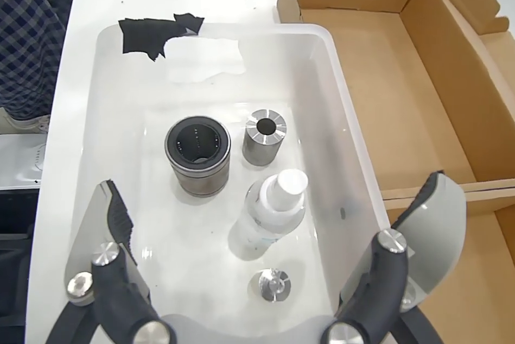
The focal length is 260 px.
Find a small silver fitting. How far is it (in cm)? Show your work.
Position in the image: (274, 283)
Endpoints: (258, 285), (291, 285)
Apparent span = 291 - 258 = 33 px
True span ≈ 2.5 cm
Distance = focal length * true span / apparent span = 260 * 2.5 / 33 = 19.7 cm
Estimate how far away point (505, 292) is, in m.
0.25
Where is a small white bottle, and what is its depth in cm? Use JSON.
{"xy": [270, 216], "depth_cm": 14.7}
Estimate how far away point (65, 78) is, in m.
0.29
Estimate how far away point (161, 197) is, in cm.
25.3
